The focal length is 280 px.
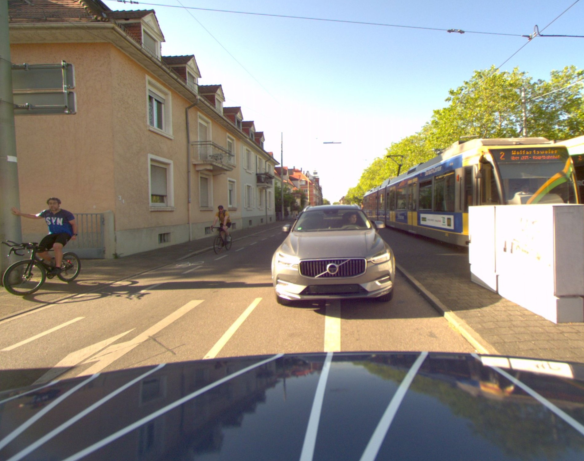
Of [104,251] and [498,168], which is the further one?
[104,251]

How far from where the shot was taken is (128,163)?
1084cm

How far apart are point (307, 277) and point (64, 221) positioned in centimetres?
615

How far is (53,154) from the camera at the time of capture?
10.3 m

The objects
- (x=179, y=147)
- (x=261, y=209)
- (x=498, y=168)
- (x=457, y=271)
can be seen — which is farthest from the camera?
(x=261, y=209)

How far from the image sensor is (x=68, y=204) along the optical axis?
34.0 feet

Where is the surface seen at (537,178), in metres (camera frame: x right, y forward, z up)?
(6.33, 6.29, 1.31)

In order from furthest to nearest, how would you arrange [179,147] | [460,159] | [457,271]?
[179,147]
[460,159]
[457,271]

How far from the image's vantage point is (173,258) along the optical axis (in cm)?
1084

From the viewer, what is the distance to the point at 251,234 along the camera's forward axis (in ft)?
65.2

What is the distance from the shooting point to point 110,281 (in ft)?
26.1

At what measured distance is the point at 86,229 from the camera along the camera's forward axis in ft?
33.4

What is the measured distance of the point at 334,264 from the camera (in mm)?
3838

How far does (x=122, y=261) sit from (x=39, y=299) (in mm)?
3870

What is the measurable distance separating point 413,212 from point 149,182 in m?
11.2

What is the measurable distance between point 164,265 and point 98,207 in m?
2.95

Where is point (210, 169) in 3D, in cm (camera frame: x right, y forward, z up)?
(-418, 1544, 328)

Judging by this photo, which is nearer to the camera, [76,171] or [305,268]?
[305,268]

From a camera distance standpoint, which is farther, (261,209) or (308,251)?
(261,209)

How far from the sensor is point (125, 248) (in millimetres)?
10706

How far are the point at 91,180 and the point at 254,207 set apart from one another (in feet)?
53.1

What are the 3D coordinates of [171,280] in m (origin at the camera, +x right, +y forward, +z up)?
(-3.01, 7.86, -1.25)

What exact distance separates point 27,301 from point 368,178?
74595 mm
